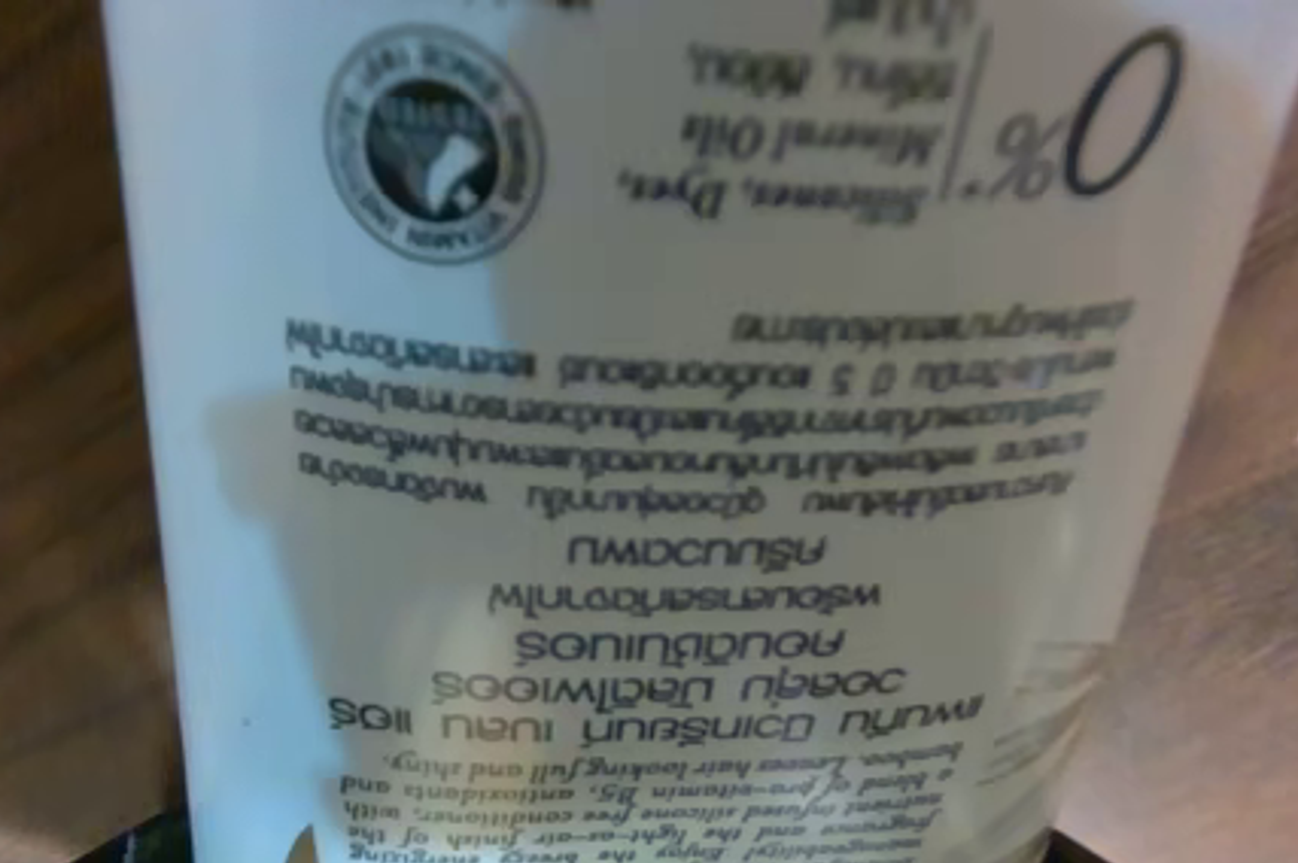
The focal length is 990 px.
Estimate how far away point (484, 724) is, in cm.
6.0
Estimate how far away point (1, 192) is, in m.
0.07
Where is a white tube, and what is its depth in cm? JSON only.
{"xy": [682, 302], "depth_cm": 4.9}
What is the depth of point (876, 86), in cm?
4.5
